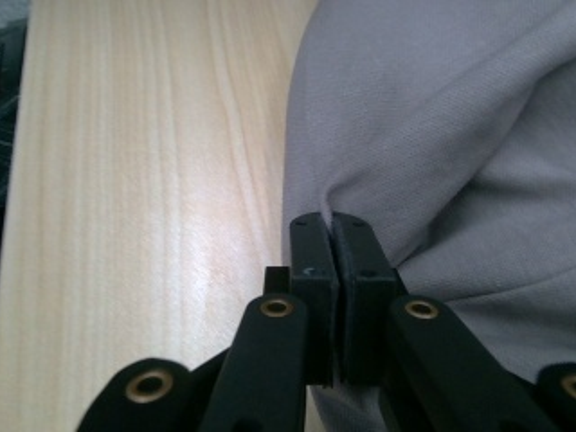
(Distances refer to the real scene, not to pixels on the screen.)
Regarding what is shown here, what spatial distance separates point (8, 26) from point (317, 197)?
144.0 cm

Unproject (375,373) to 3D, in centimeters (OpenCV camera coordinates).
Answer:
(1.7, 3.2, 7.8)

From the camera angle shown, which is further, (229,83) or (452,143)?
(229,83)

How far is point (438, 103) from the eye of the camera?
0.364ft

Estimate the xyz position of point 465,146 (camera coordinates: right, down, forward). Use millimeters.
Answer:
(48, -19, 107)

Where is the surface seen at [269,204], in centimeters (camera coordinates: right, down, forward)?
(-0.6, -0.4, 12.2)

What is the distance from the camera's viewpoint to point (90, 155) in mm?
139

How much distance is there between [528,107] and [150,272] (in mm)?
131

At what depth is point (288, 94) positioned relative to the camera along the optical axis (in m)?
0.129

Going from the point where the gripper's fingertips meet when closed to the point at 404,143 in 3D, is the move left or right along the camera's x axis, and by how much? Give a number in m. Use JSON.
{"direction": "right", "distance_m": 0.022}

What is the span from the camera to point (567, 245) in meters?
0.095

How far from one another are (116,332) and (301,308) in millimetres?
70

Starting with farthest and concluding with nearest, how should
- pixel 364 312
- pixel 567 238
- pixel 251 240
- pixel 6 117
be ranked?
pixel 6 117
pixel 251 240
pixel 567 238
pixel 364 312

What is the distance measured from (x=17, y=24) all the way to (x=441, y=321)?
1476 mm

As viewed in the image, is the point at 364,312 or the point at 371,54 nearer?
the point at 364,312

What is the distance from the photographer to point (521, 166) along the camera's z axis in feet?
0.362

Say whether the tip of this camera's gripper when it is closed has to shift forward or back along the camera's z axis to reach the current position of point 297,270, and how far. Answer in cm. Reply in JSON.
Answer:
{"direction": "back", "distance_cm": 3.5}

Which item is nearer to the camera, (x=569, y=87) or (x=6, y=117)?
(x=569, y=87)

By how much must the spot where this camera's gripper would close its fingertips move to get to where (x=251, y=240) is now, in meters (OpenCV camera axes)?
(-0.020, 0.001, 0.009)

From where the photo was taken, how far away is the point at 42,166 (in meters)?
0.138

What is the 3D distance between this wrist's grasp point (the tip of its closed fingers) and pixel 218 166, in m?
0.045

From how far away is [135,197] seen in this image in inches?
5.14

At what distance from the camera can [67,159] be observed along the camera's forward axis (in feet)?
0.456

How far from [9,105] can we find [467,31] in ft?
0.721

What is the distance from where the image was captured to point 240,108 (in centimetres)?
14.3

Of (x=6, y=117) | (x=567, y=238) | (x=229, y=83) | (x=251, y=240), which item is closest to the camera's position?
(x=567, y=238)
